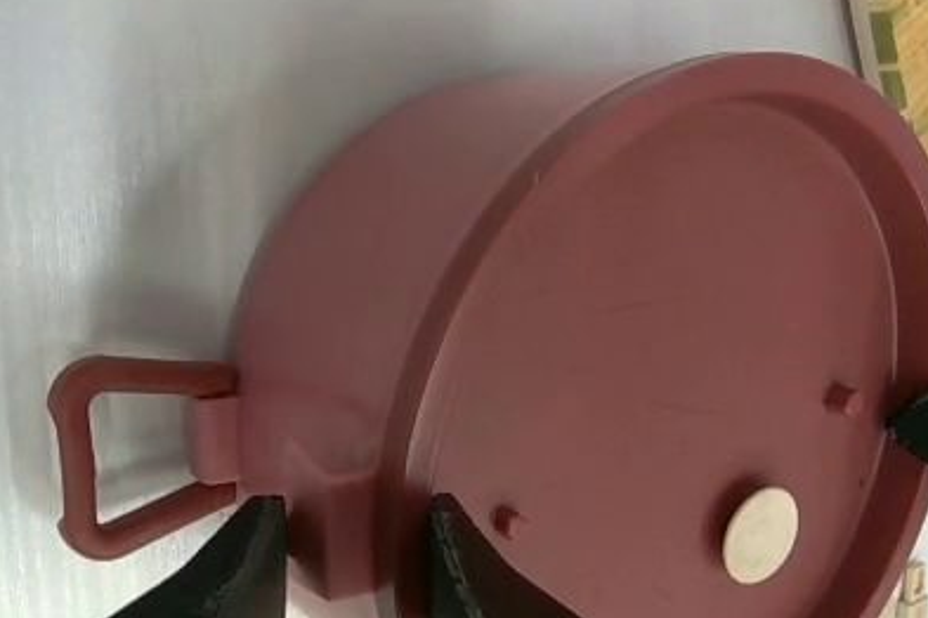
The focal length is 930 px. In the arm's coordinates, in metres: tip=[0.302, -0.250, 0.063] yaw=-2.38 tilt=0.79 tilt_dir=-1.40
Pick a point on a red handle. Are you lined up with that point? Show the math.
Red handle: at (90, 376)
Spot straight below the gripper: (348, 518)
Error right in the image: about -0.029 m
Error up in the image: about 0.018 m
Image right, in the arm's axes = (cos(yaw), sin(yaw)) = (cos(-2.38), sin(-2.38)) = (-0.724, -0.690)
Image up, in the arm's axes = (-sin(yaw), cos(yaw)) = (0.690, -0.724)
Move = error right * image right + error up * image up = -0.029 * (-0.724, -0.690) + 0.018 * (0.690, -0.724) = (0.033, 0.007) m
Target = tip + move = (0.302, -0.250) + (0.033, 0.007) = (0.335, -0.243) m
Distance to move = sqrt(0.033^2 + 0.007^2) = 0.034 m
Lined up (within 0.02 m)? 0.034 >= 0.02, so no
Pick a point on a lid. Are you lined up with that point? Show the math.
Lid: at (674, 352)
Spot straight below the gripper: (348, 518)
Error right in the image: about 0.067 m
Error up in the image: about 0.021 m
Image right, in the arm's axes = (cos(yaw), sin(yaw)) = (cos(-2.38), sin(-2.38)) = (-0.724, -0.690)
Image up, in the arm's axes = (-sin(yaw), cos(yaw)) = (0.690, -0.724)
Move = error right * image right + error up * image up = 0.067 * (-0.724, -0.690) + 0.021 * (0.690, -0.724) = (-0.034, -0.061) m
Target = tip + move = (0.302, -0.250) + (-0.034, -0.061) = (0.268, -0.311) m
Distance to move = sqrt((-0.034)^2 + (-0.061)^2) = 0.070 m
Lined up (within 0.02 m)? 0.070 >= 0.02, so no
